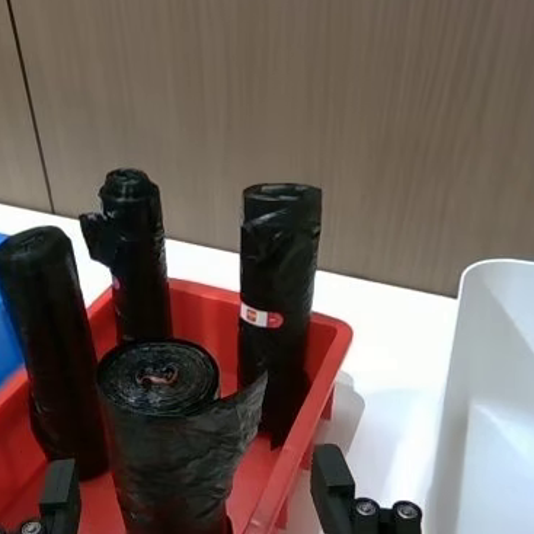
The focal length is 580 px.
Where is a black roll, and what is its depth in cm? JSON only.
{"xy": [34, 261], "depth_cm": 28.3}
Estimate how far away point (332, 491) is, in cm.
14.6
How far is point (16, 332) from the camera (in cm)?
30.7
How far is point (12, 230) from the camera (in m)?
0.672
